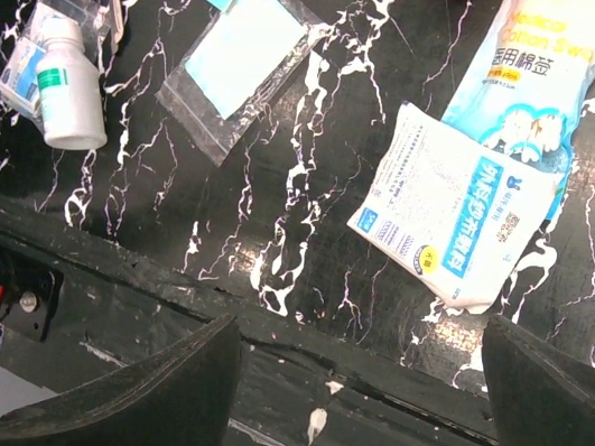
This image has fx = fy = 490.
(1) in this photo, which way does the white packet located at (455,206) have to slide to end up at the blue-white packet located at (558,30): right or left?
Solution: right
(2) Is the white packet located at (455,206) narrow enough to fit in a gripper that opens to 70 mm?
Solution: no
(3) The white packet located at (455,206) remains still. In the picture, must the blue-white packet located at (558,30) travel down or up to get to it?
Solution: down
